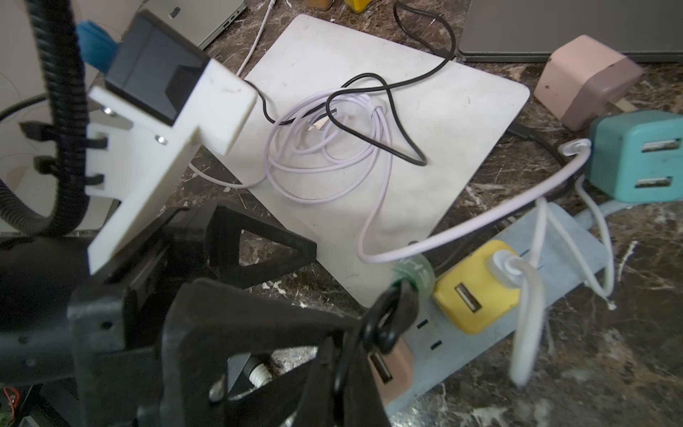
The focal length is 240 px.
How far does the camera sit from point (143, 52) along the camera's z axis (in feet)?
0.28

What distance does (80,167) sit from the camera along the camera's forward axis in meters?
0.10

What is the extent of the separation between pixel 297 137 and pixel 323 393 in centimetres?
22.9

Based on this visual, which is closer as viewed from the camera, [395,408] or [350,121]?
[395,408]

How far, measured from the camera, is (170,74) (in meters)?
0.09

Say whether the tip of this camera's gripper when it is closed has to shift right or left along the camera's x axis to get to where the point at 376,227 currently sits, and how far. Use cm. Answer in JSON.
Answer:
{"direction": "right", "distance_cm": 2.9}

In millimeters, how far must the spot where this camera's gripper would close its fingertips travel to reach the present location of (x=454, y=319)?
71

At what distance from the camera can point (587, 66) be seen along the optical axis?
16.0cm

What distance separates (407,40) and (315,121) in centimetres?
13.8

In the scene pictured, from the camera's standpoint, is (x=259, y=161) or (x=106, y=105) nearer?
(x=106, y=105)

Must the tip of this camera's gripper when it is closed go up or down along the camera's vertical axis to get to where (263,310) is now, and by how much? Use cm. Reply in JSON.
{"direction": "up", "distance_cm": 1.9}

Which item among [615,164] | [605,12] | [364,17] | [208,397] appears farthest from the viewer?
[364,17]

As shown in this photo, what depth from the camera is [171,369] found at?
2.52 inches

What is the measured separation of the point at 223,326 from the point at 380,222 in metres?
0.15

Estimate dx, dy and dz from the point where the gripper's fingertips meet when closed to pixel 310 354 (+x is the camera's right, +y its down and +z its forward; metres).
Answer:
(-0.025, 0.057, 0.100)

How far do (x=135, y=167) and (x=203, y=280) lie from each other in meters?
0.06

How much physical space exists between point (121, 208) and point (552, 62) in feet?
0.89

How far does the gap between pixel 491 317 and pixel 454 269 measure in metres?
0.03

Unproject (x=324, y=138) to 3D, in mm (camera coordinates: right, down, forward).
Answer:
(-16, -69, 243)

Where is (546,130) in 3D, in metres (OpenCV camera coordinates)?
(0.167, -0.061, 0.193)

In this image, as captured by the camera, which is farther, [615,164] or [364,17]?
[364,17]

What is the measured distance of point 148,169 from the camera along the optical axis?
0.10 meters

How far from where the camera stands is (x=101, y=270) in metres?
0.08

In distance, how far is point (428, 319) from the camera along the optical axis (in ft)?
0.51

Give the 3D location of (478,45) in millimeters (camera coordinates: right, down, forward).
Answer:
(129, -145, 223)

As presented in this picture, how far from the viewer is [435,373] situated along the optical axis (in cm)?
15.5

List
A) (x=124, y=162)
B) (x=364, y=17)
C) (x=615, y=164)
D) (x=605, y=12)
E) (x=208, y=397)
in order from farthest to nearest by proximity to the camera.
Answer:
1. (x=364, y=17)
2. (x=605, y=12)
3. (x=615, y=164)
4. (x=124, y=162)
5. (x=208, y=397)
